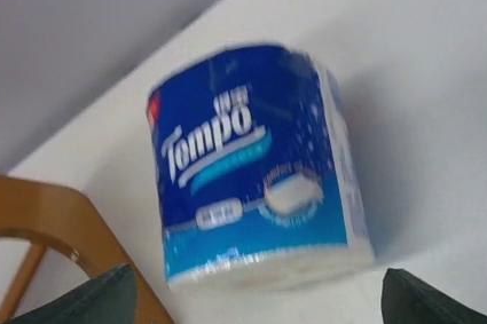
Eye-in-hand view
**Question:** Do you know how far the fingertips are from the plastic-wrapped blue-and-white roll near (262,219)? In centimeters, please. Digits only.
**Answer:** 7.6

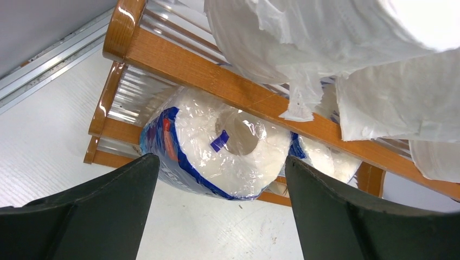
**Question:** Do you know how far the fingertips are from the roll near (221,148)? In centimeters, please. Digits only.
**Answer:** 2.4

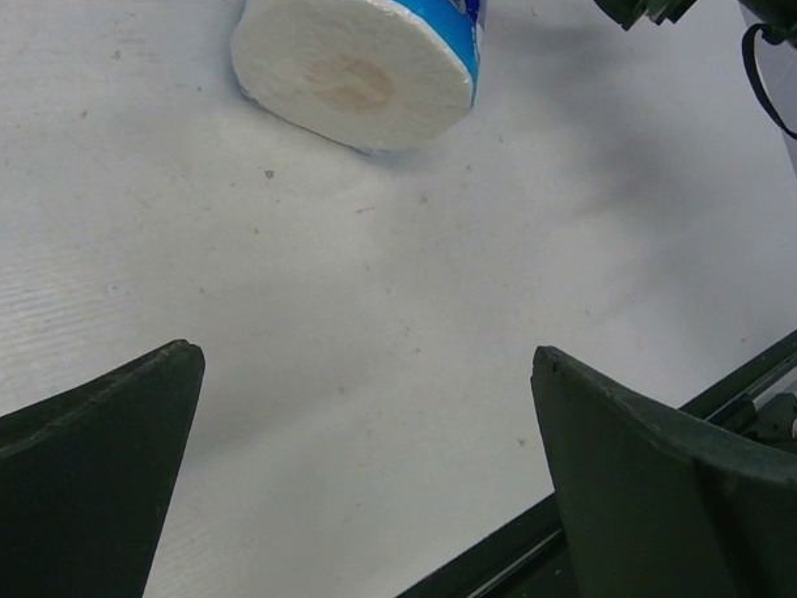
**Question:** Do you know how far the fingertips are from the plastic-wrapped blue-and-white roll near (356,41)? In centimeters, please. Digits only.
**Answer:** 14.0

